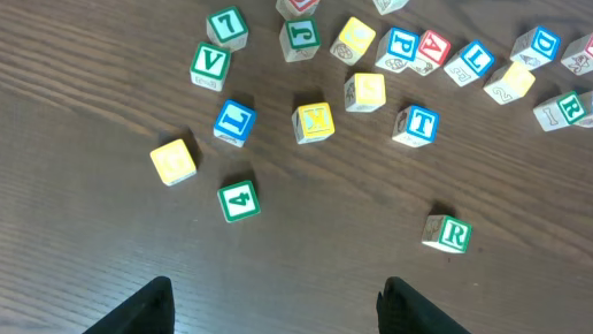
So how far is the surface at 90,89 from the surface at 5,258, in meters? Answer in JSON.
Answer: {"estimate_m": 0.165}
The surface at 491,130 — depth, in meters? Answer in JSON.
Answer: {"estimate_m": 0.424}
How far is the surface at 90,89 from me, looking through this camera, in meters? Answer in JSON.
Answer: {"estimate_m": 0.336}
depth of the surface at 349,171
I need it in meters. Answer in JSON.
Answer: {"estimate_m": 0.381}
If I'm looking through this camera, how far away is the surface at 5,258, in meters? Answer in JSON.
Answer: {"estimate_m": 0.302}
